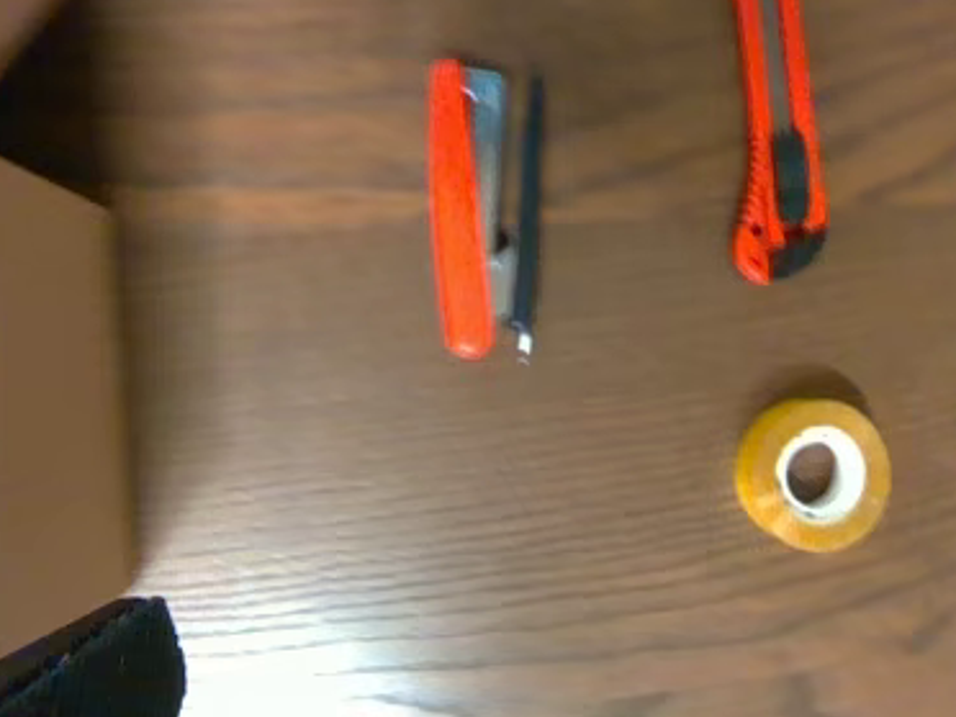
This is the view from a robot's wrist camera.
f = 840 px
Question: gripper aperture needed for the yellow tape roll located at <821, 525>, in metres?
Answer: I'd put it at 0.058 m.

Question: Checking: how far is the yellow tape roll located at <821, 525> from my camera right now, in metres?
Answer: Depth: 0.306 m.

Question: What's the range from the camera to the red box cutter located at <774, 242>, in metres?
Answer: Roughly 0.315 m from the viewpoint.

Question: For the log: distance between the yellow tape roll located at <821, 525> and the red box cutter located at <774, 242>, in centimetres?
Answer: Around 10.6 cm.

